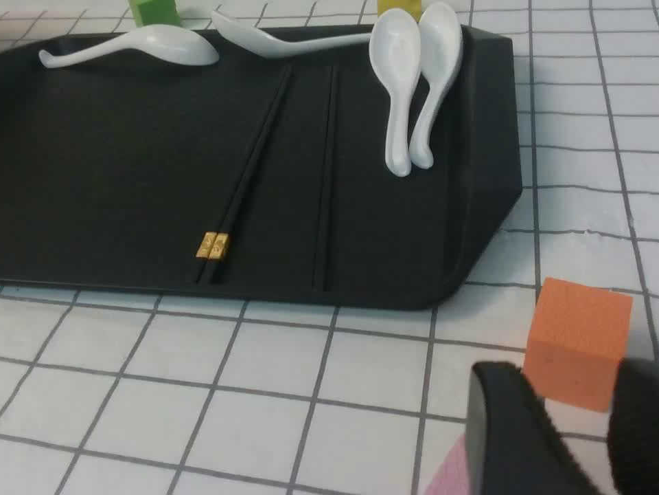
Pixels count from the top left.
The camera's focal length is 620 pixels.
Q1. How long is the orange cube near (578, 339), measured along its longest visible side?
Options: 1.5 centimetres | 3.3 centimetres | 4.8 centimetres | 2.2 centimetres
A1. 4.8 centimetres

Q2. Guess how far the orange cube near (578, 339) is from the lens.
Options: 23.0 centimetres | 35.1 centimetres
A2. 23.0 centimetres

